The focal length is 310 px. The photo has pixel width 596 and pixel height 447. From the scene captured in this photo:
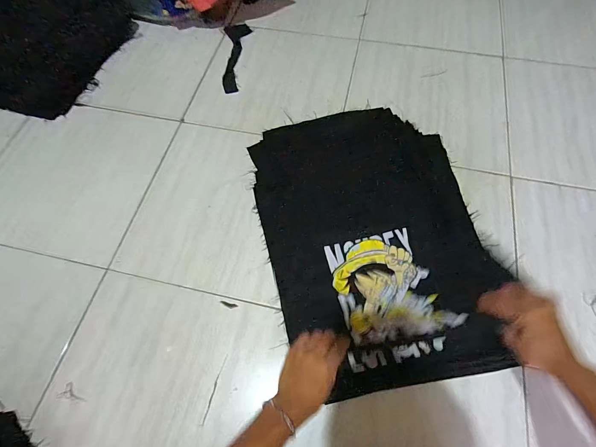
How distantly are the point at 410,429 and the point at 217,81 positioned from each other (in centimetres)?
91.6

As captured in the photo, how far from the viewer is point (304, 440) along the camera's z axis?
503 millimetres

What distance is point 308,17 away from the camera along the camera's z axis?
97.7 cm

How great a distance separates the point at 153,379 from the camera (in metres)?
0.553

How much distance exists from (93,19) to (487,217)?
1.128 meters

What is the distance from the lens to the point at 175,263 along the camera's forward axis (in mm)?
640

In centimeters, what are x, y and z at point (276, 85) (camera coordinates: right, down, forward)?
(-5.8, -37.8, 85.4)

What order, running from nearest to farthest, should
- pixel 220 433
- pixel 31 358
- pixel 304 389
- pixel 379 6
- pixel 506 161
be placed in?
pixel 304 389 < pixel 220 433 < pixel 31 358 < pixel 506 161 < pixel 379 6

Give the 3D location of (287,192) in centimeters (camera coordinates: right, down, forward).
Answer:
(-2.3, -7.0, 70.1)

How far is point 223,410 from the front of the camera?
1.721 ft

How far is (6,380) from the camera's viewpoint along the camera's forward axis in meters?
0.554

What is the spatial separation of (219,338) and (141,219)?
321 millimetres

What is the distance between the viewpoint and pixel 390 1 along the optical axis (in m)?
1.014

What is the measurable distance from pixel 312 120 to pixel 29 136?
744mm

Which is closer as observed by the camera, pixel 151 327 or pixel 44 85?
pixel 151 327

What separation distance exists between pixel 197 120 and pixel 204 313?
1.616ft

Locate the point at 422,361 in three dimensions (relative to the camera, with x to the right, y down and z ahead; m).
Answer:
(0.215, 0.239, 0.538)

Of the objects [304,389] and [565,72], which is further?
[565,72]

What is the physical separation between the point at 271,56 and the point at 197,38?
0.251 m

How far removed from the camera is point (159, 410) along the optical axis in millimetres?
531

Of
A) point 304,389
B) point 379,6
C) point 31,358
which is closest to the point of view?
point 304,389

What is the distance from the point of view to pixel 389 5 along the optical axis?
1.003 metres
